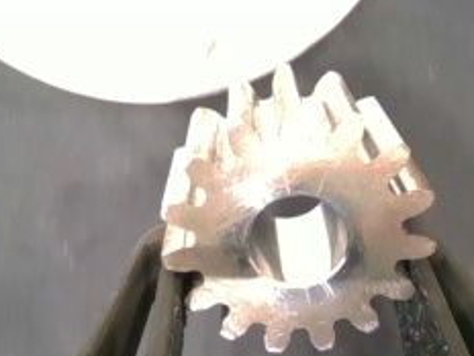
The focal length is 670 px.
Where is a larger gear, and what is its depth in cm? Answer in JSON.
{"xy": [299, 191], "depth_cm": 9.8}
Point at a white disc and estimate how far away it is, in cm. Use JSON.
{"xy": [139, 5], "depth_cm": 16.7}
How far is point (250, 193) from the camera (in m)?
0.098
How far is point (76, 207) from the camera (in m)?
0.192
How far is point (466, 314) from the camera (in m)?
0.098
